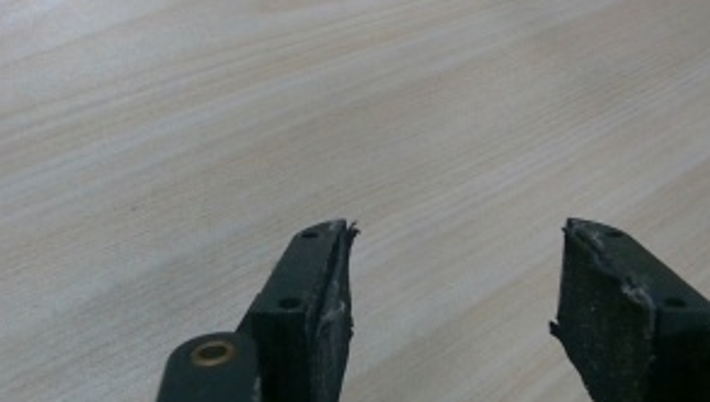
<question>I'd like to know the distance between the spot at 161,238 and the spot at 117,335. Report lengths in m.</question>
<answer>My estimate is 0.029 m.</answer>
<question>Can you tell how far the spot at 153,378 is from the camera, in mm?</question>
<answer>143 mm.</answer>
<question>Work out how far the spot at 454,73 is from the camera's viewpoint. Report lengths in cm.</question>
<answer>20.3 cm or so.</answer>
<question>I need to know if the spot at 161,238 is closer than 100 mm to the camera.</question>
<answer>Nope</answer>
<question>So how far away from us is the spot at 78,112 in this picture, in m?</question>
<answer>Somewhere near 0.177 m.</answer>
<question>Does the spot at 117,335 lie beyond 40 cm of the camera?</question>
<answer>Nope</answer>
